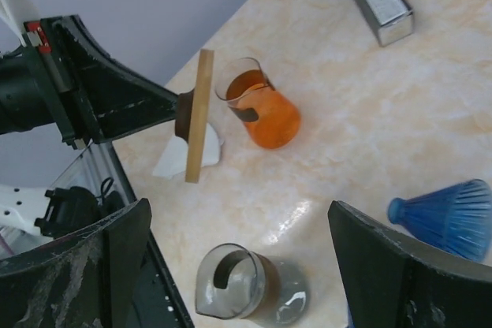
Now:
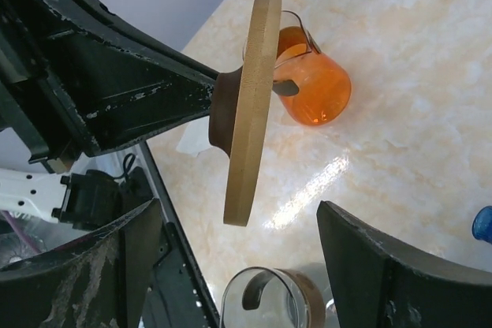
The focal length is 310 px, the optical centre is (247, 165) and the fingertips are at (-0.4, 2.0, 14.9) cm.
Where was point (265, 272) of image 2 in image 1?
[237, 251]
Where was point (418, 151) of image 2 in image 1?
[350, 164]
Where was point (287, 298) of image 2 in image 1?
[252, 279]
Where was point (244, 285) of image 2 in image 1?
[217, 262]
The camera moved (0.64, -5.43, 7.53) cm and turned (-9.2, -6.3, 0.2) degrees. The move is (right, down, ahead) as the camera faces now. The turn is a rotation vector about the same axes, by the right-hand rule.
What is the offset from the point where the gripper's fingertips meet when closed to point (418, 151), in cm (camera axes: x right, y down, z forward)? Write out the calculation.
Match in image 1: (350, 164)
Lens distortion: small
Corrected for the turn = (350, 164) rotated by (9.2, 6.3, -0.2) degrees = (391, 112)
Parallax in y = 112 - 151 = -39 px
Pixels from centre = 112 - 165 = -53 px
Depth = (focal length * move down - pixels from centre * move ahead) / parallax = (310 * (-5.43) - (-53) * 7.53) / (-39) = (-1683.3 - (-399.09)) / (-39) = -1284.21 / (-39) = 32.9 cm
Right of the camera ~ 18.4 cm
Down from the camera ~ -1.5 cm
From the fingertips = (right, down, depth) - fingertips = (18.4, -1.5, 32.9) - (-0.4, 2.0, 14.9) = (18.8, -3.5, 18.0) cm
Is that point where the fingertips would close? no
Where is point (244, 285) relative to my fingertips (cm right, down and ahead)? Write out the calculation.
Match in image 1: (217, 262)
Lens distortion: small
Corrected for the turn = (217, 262) rotated by (9.2, 6.3, -0.2) degrees = (252, 209)
Parallax in y = 209 - 285 = -76 px
Pixels from centre = 209 - 165 = 44 px
Depth = (focal length * move down - pixels from centre * move ahead) / parallax = (310 * (-5.43) - 44 * 7.53) / (-76) = (-1683.3 - 331.32) / (-76) = -2014.62 / (-76) = 26.5 cm
Right of the camera = (x - centre x) * depth / focal length = (244 - 247) * 26.5 / 310 = -0.3 cm
Down from the camera = (y - centre y) * depth / focal length = (285 - 165) * 26.5 / 310 = 10.3 cm
From the fingertips = (right, down, depth) - fingertips = (-0.3, 10.3, 26.5) - (-0.4, 2.0, 14.9) = (0.1, 8.3, 11.6) cm
Is that point where the fingertips would close? no
